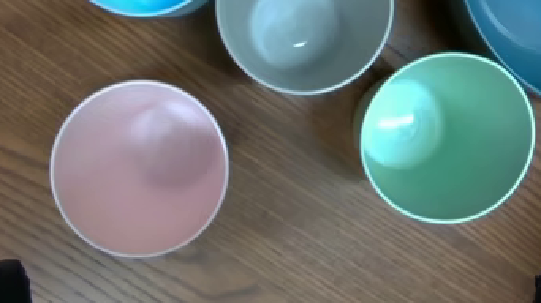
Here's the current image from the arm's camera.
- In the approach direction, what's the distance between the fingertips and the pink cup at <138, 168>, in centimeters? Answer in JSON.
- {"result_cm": 17.7}
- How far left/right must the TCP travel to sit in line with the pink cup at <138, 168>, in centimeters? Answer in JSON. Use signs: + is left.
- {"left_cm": 8.4}
